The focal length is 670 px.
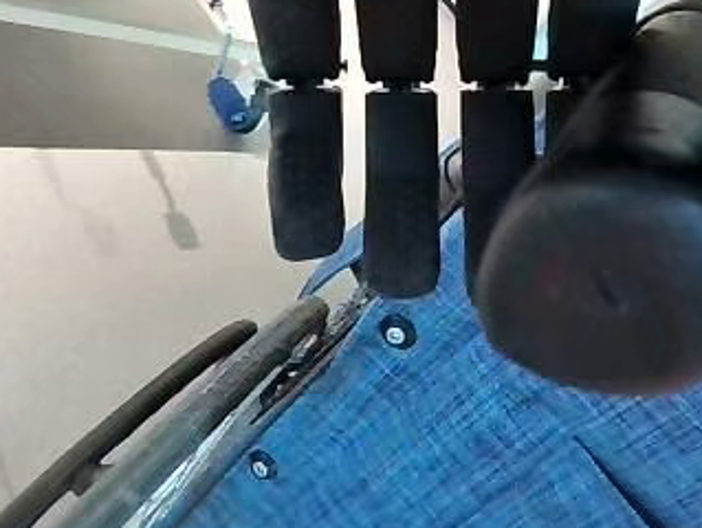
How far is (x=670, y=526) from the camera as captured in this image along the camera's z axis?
0.24m

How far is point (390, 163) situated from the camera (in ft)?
0.40

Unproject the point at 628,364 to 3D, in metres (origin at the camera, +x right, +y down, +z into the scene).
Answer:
(0.031, 0.011, 0.073)

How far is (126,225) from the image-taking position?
90.6 centimetres

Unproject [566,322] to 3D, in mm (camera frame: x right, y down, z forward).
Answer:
(24, 7, 74)

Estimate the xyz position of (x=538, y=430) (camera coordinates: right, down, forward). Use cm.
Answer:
(7.2, 6.4, 25.6)

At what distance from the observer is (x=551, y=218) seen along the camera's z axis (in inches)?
2.76

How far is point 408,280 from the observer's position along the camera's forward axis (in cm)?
12.9

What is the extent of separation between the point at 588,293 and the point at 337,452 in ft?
0.83

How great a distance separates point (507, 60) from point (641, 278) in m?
0.06

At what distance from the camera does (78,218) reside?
0.88m

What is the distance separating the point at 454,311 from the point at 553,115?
0.15 meters

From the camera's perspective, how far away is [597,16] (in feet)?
0.33

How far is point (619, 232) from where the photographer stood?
6.6 cm

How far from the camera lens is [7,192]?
33.23 inches

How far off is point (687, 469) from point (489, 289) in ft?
0.64

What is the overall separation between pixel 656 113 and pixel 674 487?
0.21m
